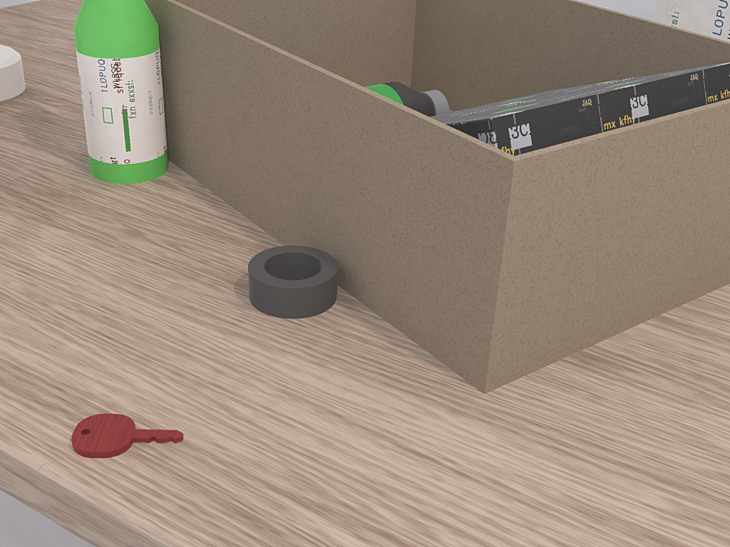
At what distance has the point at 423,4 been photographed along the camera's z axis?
78.2 cm

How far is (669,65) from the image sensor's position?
23.59 inches

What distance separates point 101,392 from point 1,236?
184mm

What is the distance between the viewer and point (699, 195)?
47.6 centimetres

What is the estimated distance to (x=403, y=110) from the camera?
42.7 centimetres

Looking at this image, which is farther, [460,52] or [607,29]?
[460,52]

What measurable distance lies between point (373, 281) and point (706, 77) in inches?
8.90

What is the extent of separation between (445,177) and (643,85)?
0.482ft

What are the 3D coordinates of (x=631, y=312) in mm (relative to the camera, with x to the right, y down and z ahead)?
(143, 21, 485)

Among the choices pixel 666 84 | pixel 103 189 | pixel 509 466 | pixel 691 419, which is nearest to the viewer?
pixel 509 466

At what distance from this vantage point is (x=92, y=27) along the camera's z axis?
1.909 feet

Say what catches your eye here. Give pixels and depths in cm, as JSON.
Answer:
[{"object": "key", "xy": [115, 436], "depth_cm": 39.1}]

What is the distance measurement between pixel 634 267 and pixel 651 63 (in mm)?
206

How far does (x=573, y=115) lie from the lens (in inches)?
18.07

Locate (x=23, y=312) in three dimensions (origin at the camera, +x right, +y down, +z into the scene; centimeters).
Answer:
(-18.2, 2.1, 48.1)

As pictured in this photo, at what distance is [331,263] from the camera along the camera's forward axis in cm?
50.2

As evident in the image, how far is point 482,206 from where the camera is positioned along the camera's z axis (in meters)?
0.40

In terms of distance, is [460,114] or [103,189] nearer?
[460,114]
